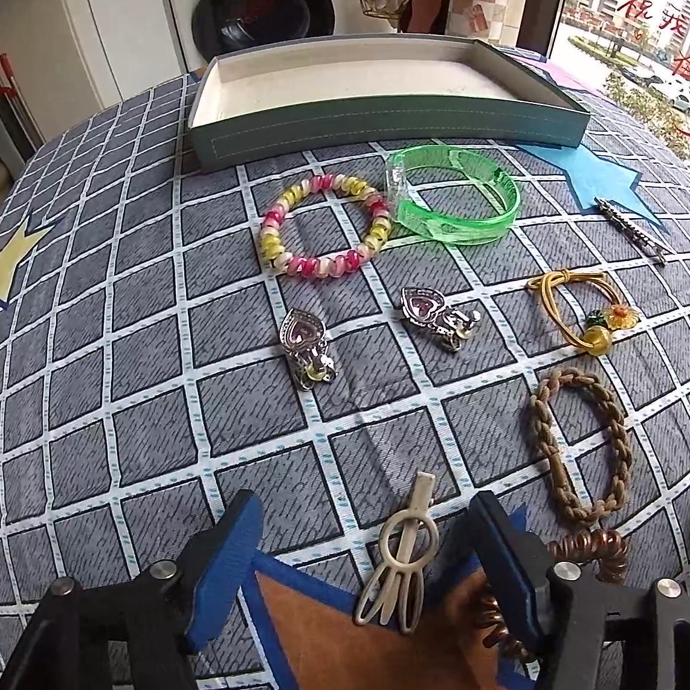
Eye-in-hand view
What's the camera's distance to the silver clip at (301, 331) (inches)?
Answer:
approximately 5.6 inches
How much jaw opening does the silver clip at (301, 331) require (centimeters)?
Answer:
approximately 1.6 centimeters
